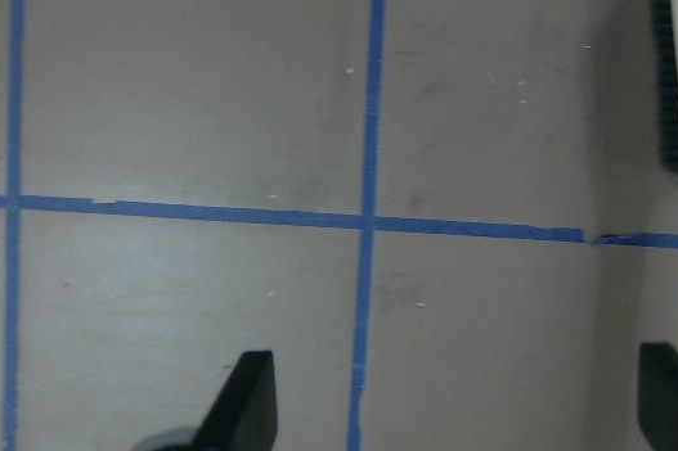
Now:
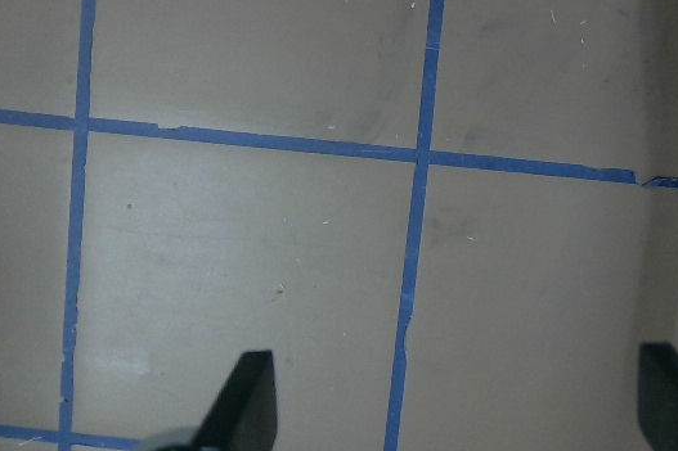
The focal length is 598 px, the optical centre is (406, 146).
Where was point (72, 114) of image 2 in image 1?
[3, 192]
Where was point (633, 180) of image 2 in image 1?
[581, 239]
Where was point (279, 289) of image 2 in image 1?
[225, 364]
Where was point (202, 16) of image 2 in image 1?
[136, 88]
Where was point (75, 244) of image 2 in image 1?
[12, 326]
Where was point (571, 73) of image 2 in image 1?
[513, 134]
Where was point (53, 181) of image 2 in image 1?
out of view
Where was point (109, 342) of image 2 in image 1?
[51, 426]
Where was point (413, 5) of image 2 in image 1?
[351, 71]
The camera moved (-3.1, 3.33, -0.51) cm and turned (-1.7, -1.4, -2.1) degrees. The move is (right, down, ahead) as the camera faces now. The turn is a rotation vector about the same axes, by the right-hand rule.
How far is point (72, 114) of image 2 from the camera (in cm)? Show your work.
Same point in image 1: (3, 192)
Lens distortion: small
Corrected for the turn = (3, 192) rotated by (1.7, 1.4, 2.1) degrees = (23, 159)
Parallax in x = 23 - 72 = -49 px
Pixels from centre = 23 - 406 = -383 px
Depth = (focal length * move right - pixels from centre * move ahead) / parallax = (598 * (-3.1) - (-383) * (-0.51)) / (-49) = (-1853.8 - 195.33) / (-49) = -2049.13 / (-49) = 41.8 cm
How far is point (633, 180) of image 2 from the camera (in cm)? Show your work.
Same point in image 1: (581, 239)
Lens distortion: small
Corrected for the turn = (581, 239) rotated by (1.7, 1.4, 2.1) degrees = (593, 228)
Parallax in y = 228 - 180 = 48 px
Pixels from centre = 228 - 146 = 82 px
Depth = (focal length * move down - pixels from centre * move ahead) / parallax = (598 * 3.33 - 82 * (-0.51)) / 48 = (1991.34 - (-41.82)) / 48 = 2033.16 / 48 = 42.4 cm
